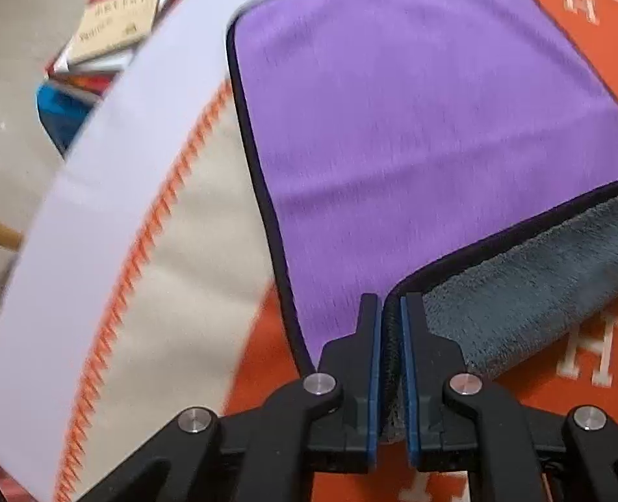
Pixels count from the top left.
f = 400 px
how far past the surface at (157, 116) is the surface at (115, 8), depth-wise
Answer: Close to 0.279 m.
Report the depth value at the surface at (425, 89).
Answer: Roughly 0.240 m from the viewpoint.
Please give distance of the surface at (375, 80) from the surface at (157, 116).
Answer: Close to 0.147 m.
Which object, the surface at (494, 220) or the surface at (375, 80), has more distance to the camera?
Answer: I think the surface at (375, 80).
